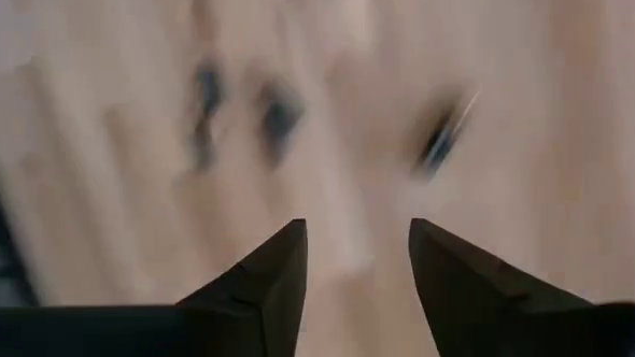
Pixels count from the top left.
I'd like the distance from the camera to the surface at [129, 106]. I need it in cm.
Depth: 27.7 cm.
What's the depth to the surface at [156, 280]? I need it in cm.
It's roughly 30.5 cm from the lens.
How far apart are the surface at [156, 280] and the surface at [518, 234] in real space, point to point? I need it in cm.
Looks like 28.4 cm.
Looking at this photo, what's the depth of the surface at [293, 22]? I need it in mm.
That's 228 mm.
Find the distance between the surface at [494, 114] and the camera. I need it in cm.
Somewhere near 20.5 cm.
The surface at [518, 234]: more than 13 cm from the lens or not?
Yes
